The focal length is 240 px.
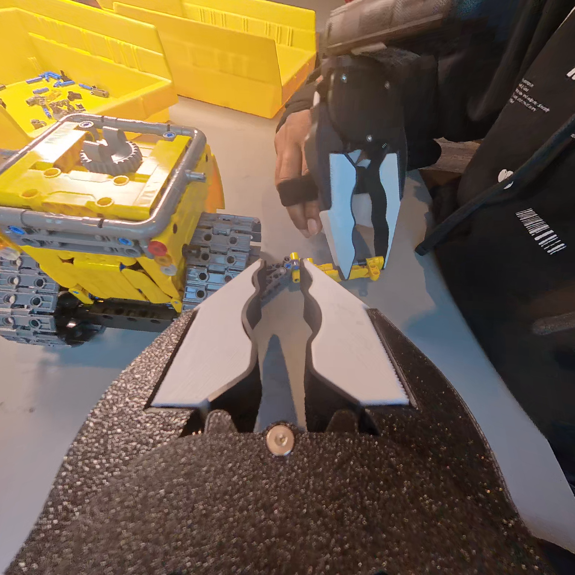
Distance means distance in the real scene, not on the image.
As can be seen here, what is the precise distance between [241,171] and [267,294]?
0.661ft

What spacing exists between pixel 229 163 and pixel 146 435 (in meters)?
0.35

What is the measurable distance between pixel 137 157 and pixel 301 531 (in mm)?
168

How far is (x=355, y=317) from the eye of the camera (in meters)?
0.09

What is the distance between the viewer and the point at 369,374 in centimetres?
7.1

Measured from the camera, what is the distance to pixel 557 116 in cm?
18.4

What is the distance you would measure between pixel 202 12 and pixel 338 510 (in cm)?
74.8

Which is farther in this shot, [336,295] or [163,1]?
[163,1]

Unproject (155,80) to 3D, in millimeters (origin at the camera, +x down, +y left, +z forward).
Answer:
(-296, 189, 344)

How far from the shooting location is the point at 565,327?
0.16 metres

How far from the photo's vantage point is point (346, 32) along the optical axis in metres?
0.16

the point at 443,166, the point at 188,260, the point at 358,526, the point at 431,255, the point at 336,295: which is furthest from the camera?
the point at 443,166

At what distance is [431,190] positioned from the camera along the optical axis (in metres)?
0.35

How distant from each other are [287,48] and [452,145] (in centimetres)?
36.7

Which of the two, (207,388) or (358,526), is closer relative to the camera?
(358,526)

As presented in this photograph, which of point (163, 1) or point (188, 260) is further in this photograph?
point (163, 1)

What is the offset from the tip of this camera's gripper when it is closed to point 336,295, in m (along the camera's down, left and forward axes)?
(0.018, -0.021, -0.049)

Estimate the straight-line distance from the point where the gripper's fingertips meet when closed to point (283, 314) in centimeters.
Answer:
7.4

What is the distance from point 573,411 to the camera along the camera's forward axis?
0.16m

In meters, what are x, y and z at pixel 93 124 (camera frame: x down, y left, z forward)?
(-0.102, 0.121, 0.151)

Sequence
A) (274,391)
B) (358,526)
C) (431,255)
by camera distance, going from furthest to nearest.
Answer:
(431,255)
(274,391)
(358,526)

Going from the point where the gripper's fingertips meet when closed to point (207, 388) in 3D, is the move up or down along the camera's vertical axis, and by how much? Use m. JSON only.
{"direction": "down", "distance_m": 0.042}

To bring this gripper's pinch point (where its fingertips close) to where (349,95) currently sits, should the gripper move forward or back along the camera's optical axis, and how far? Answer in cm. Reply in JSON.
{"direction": "forward", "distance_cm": 2.1}

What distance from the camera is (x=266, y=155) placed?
0.35 meters

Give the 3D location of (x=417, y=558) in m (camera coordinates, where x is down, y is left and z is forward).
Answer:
(0.043, -0.020, 0.038)

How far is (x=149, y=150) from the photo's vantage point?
0.484 ft

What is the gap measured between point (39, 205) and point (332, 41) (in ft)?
0.68
